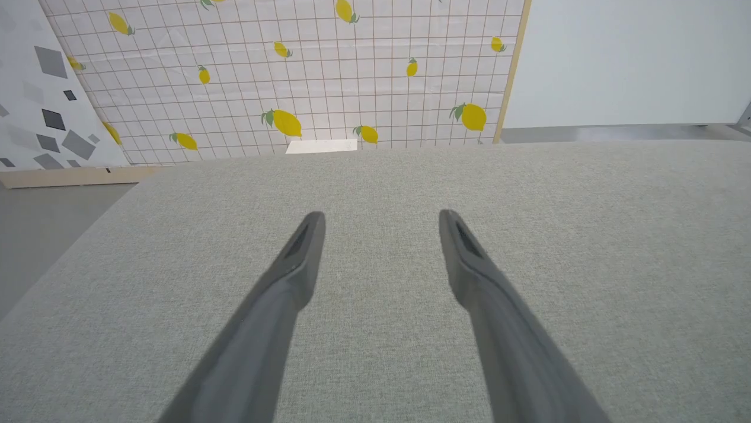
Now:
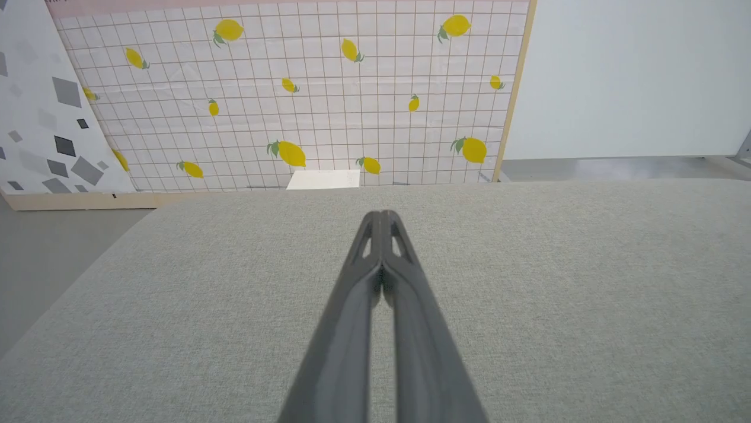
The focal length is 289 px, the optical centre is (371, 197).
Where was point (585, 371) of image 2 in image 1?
[588, 315]
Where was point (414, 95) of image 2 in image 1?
[412, 58]
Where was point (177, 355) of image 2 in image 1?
[177, 308]
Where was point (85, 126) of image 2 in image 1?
[73, 97]
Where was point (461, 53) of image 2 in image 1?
[461, 13]
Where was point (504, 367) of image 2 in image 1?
hidden
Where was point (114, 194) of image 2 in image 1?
[107, 169]
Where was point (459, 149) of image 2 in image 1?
[458, 116]
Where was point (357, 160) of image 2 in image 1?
[354, 129]
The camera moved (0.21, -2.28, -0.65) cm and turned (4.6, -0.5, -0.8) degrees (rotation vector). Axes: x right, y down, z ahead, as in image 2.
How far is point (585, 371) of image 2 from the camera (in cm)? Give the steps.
Same point in image 1: (588, 315)
Lens distortion: too large to triangulate
Depth by eye ~ 20.4 cm
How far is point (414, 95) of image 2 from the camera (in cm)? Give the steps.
Same point in image 1: (412, 58)
Lens distortion: small
Without the rotation = (412, 58) rotated by (-4.6, 0.5, 0.8) degrees = (415, 86)
Shift in y = 86 - 95 = -9 px, too small to triangulate
Depth by eye ~ 84.8 cm
